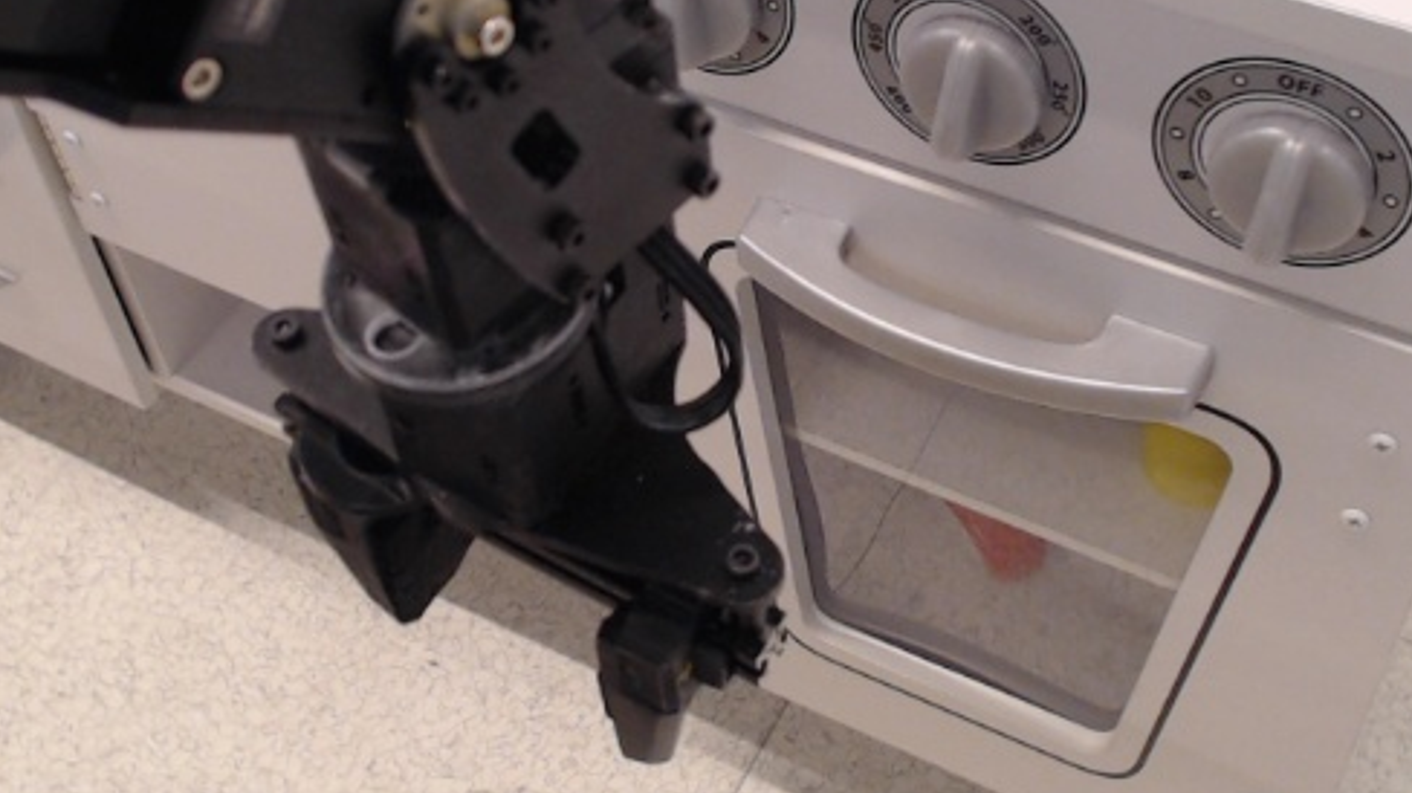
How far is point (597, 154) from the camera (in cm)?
22.4
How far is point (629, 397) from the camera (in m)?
0.289
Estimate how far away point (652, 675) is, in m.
0.283
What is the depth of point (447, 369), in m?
0.242
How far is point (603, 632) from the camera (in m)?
0.286
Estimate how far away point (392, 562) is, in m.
0.325
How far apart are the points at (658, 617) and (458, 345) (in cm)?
6.8
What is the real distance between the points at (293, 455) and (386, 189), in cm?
10.2
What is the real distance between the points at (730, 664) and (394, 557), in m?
0.074
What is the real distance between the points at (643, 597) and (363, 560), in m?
0.064
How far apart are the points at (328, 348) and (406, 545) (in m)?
0.047
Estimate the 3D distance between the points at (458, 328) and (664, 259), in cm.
5.1
